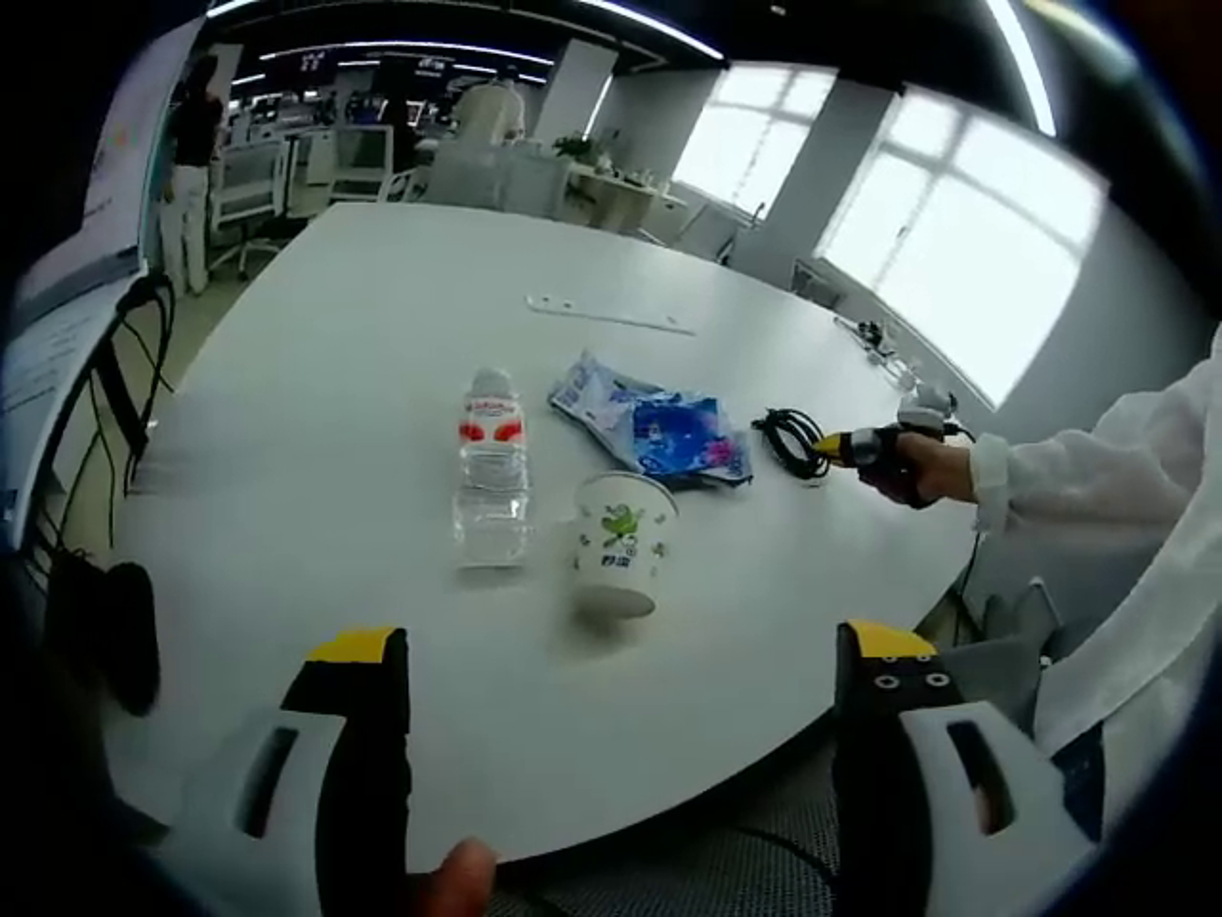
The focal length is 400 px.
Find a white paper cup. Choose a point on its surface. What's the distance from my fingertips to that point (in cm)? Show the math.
Where the fingertips would meet: at (615, 610), depth ≈ 12.4 cm
White paper cup: at (621, 547), depth ≈ 23.6 cm
Ahead = object depth - fingertip depth = 23.6 - 12.4 = 11.2 cm
Right of the fingertips ≈ 0.2 cm
Down from the fingertips ≈ 0.4 cm
Straight-line distance = sqrt(ahead^2 + right^2 + down^2) = sqrt(11.2^2 + 0.2^2 + 0.4^2) = 11.2 cm
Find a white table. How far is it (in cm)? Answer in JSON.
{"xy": [346, 325], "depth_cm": 36.9}
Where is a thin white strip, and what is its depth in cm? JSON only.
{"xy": [611, 312], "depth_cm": 60.8}
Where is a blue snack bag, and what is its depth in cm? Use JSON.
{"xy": [652, 423], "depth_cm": 36.9}
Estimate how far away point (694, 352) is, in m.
0.61
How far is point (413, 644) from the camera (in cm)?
19.4
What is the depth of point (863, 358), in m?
1.19
